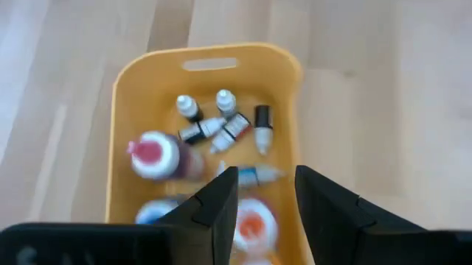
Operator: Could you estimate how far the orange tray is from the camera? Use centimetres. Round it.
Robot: 22
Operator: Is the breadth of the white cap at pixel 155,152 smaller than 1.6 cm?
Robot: No
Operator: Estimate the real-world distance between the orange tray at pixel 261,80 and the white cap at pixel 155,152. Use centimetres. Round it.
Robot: 12
